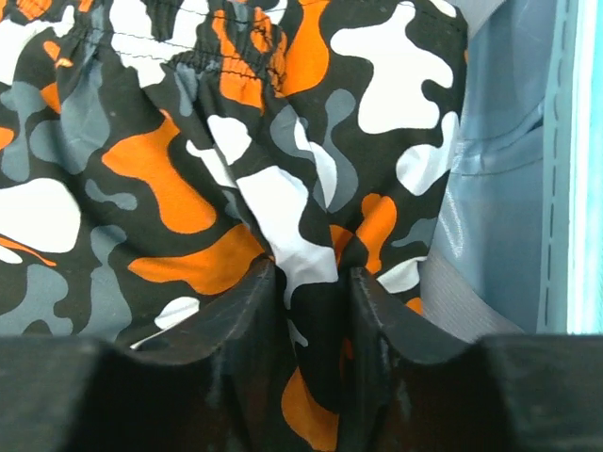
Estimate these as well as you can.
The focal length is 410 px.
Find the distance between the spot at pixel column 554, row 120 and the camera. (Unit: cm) 11.2 cm
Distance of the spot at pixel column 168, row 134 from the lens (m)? 0.146 m
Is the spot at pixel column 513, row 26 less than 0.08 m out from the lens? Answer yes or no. no
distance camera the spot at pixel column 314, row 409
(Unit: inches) 5.2 in
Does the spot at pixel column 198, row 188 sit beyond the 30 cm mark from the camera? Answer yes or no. no
